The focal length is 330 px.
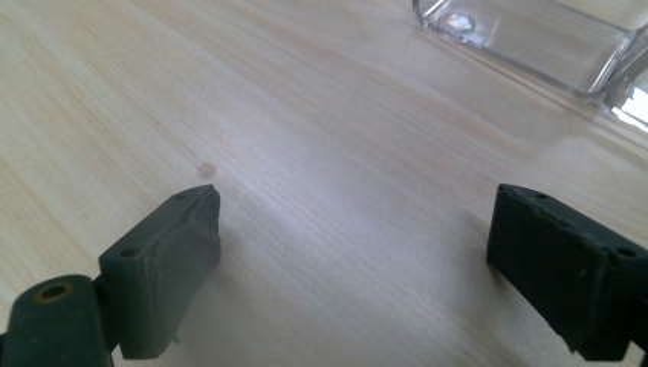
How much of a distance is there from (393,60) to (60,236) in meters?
0.13

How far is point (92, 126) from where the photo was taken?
0.401ft

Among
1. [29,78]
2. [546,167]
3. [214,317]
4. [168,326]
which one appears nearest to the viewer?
[168,326]

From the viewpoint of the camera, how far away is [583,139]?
11.7 centimetres

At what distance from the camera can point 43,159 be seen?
0.12 metres

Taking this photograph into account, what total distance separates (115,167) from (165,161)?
0.02 m

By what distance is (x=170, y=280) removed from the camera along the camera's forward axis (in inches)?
2.58

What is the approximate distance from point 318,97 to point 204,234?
7.0cm

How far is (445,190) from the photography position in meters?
0.11

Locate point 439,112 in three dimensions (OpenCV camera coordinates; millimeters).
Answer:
(43, -26, 123)

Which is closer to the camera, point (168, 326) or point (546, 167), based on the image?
point (168, 326)

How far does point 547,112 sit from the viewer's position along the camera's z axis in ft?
0.40

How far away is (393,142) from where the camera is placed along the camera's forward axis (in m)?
0.12

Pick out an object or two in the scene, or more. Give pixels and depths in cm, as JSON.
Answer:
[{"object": "rack", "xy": [537, 37], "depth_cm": 14.0}]

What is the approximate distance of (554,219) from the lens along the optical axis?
6.8 centimetres

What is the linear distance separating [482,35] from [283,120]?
93 millimetres

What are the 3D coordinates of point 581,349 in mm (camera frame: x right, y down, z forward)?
(48, 31, 62)
